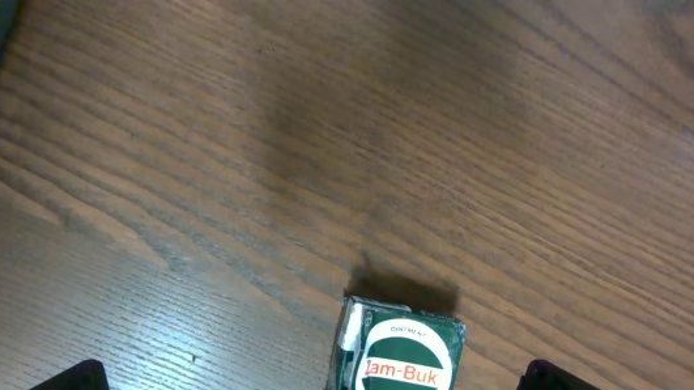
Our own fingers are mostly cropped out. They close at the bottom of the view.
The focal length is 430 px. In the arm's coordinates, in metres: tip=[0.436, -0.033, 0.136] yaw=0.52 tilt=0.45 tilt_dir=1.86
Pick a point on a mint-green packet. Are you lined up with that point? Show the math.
Mint-green packet: at (395, 359)
Where the gripper would land: (281, 290)
Gap right in the picture ≈ 0.057 m
Gap up in the picture ≈ -0.031 m
Picture right, in the arm's axes = (cos(yaw), sin(yaw)) = (cos(0.52), sin(0.52)) = (0.868, 0.497)
Picture up, in the arm's axes = (-sin(yaw), cos(yaw)) = (-0.497, 0.868)
Move = gap right × picture right + gap up × picture up = 0.057 × (0.868, 0.497) + (-0.031) × (-0.497, 0.868) = (0.065, 0.001) m
Target = tip + move = (0.436, -0.033) + (0.065, 0.001) = (0.501, -0.032) m
Length of the move = √(0.065² + 0.001²) = 0.065 m
Lined up (within 0.02 m)? 0.065 ≥ 0.02, so no
